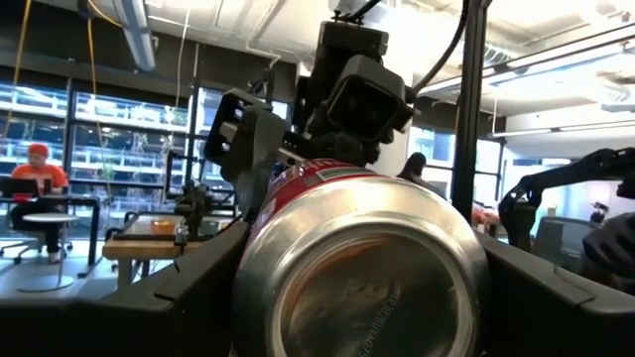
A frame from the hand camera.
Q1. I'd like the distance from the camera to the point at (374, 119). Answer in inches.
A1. 9.5 in.

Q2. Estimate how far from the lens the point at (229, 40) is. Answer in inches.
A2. 174.5 in.

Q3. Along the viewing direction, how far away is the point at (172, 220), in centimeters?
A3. 208.2 cm.

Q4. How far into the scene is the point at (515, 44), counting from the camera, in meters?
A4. 3.529 m.

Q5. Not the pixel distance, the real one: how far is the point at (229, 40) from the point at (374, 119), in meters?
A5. 4.788 m.

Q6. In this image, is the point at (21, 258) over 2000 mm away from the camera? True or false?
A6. True.

